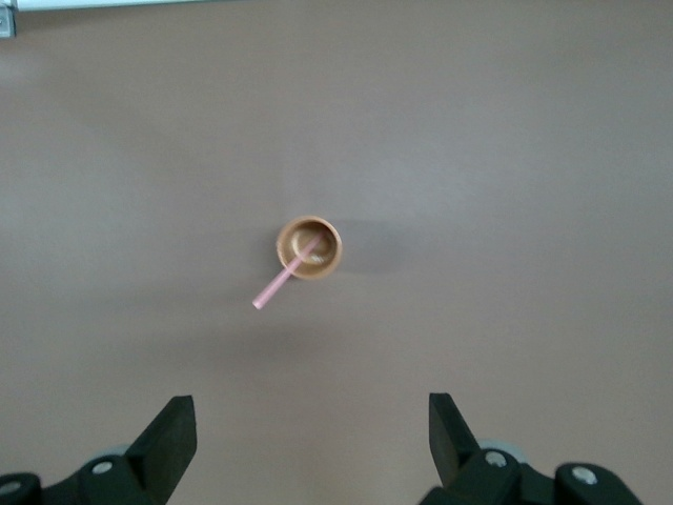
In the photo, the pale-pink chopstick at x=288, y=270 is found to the left of the gripper.
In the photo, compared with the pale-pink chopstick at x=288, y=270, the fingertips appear lower.
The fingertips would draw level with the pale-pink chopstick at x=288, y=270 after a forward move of 0.431 m.
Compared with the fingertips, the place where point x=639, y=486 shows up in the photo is lower.
